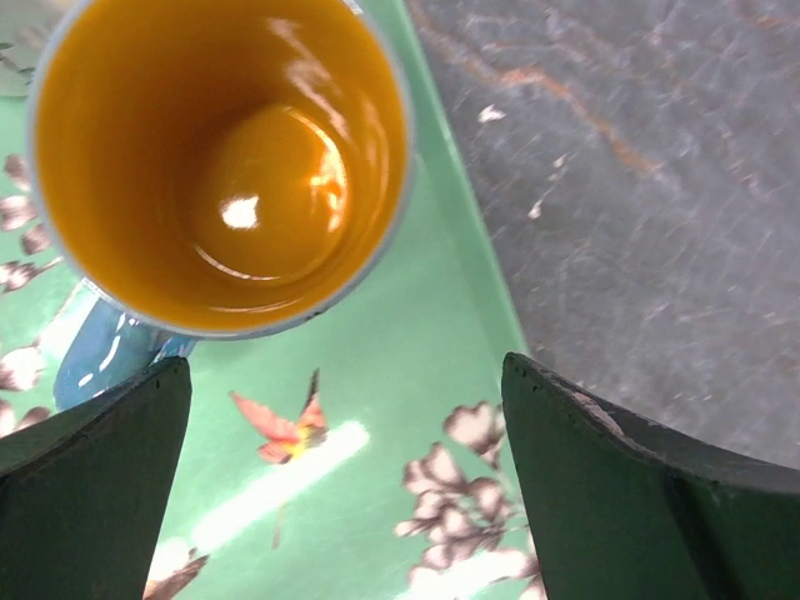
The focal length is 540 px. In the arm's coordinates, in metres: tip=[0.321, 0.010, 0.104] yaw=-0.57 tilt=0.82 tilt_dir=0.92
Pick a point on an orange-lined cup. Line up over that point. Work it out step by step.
Orange-lined cup: at (221, 159)
Where the gripper would land: (326, 331)
Gap right in the image ≈ -0.043 m
Gap up in the image ≈ 0.072 m
Image right, in the arm's axes = (cos(yaw), sin(yaw)) = (cos(-0.57), sin(-0.57)) = (0.842, -0.540)
Image up, in the arm's axes = (-sin(yaw), cos(yaw)) = (0.540, 0.842)
Move = gap right * image right + gap up * image up = -0.043 * (0.842, -0.540) + 0.072 * (0.540, 0.842) = (0.003, 0.084) m
Goal = tip + move = (0.321, 0.010) + (0.003, 0.084) = (0.324, 0.094) m
Distance to move = sqrt(0.003^2 + 0.084^2) = 0.084 m
Lined up before the move (within 0.02 m)? 0.084 >= 0.02, so no
